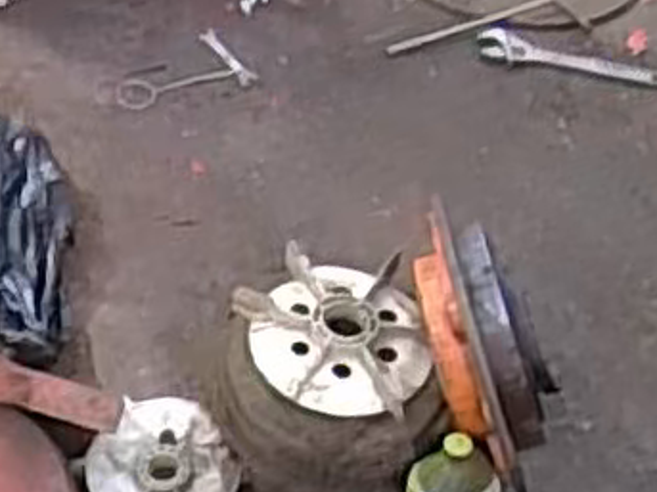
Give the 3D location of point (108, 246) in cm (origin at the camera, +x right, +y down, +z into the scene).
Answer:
(-29.6, 0.0, 175.2)

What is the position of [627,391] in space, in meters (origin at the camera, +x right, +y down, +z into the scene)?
(0.384, 0.187, 1.728)

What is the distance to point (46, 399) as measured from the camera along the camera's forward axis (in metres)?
1.431

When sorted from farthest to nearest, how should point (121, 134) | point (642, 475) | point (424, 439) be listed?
point (121, 134) → point (642, 475) → point (424, 439)

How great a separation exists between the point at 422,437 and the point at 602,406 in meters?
0.347

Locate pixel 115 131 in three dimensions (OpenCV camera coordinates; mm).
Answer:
(-311, -168, 1909)

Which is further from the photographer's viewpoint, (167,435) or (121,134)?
(121,134)

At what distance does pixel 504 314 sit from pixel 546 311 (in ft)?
1.326

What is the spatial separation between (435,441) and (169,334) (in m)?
0.406

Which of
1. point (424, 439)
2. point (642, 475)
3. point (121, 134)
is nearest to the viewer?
point (424, 439)

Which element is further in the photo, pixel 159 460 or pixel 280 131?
pixel 280 131

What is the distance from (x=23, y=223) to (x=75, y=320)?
0.537 ft

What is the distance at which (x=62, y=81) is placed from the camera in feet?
6.527

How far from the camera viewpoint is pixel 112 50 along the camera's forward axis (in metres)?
2.054

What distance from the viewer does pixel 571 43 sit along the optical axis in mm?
2137

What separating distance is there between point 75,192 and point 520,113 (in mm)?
687

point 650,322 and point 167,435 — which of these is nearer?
point 167,435

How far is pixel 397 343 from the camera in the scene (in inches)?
59.70

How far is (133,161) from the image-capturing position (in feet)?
6.131

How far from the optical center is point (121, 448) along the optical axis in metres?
1.541

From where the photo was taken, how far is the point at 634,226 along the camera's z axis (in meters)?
1.913

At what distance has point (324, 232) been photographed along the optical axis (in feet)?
5.982

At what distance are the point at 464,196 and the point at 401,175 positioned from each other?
0.096 meters
